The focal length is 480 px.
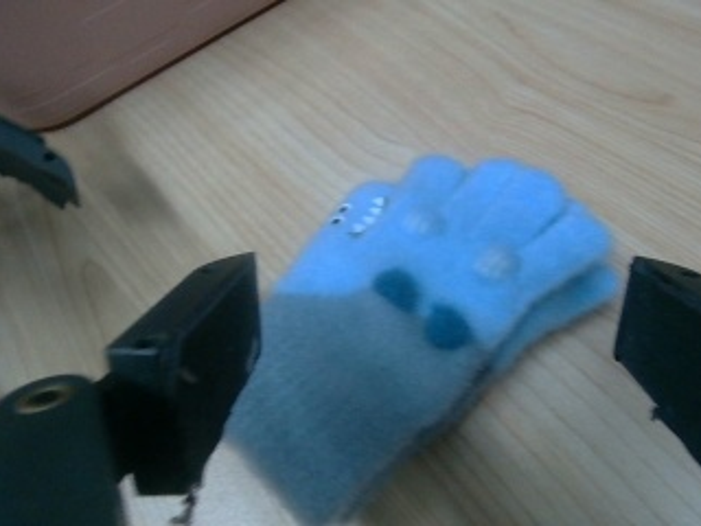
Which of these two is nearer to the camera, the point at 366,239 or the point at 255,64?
the point at 366,239

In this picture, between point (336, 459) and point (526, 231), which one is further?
point (526, 231)

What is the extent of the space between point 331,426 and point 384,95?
0.167m

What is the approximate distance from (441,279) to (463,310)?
0.012 m

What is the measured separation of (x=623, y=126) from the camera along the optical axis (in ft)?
0.611

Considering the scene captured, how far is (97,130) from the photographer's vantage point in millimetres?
246

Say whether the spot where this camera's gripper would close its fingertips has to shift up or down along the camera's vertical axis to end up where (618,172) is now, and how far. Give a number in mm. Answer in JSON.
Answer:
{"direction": "up", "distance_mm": 42}

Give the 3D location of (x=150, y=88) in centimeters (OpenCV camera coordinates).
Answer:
(-10.3, -9.1, 25.6)

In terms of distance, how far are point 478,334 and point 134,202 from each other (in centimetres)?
16.1

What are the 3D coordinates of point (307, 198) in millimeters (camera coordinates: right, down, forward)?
(-17, -27, 198)

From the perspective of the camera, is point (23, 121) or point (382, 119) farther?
point (23, 121)

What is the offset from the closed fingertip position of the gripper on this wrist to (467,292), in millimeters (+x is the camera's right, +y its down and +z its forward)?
(16, 2, 25)

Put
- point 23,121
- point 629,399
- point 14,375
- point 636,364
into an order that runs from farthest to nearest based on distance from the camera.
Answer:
point 23,121
point 14,375
point 629,399
point 636,364

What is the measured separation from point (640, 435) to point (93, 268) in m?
0.206

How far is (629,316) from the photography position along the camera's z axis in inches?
3.50

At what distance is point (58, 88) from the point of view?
23.6 centimetres

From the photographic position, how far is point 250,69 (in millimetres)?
250

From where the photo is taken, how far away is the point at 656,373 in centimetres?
8.1

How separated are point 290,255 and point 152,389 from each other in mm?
121

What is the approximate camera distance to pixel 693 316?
7.1cm

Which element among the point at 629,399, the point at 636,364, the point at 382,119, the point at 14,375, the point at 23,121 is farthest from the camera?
the point at 23,121

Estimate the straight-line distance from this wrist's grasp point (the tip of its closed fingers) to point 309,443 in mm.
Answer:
43

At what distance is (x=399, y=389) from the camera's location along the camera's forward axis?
0.104m

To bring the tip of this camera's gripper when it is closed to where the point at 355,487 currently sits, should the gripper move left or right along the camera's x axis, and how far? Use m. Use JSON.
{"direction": "left", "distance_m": 0.017}

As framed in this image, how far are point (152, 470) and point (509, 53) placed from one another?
0.224 m

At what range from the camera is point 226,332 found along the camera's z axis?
8.3 cm

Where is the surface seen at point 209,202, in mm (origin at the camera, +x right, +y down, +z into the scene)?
(-59, -25, 207)
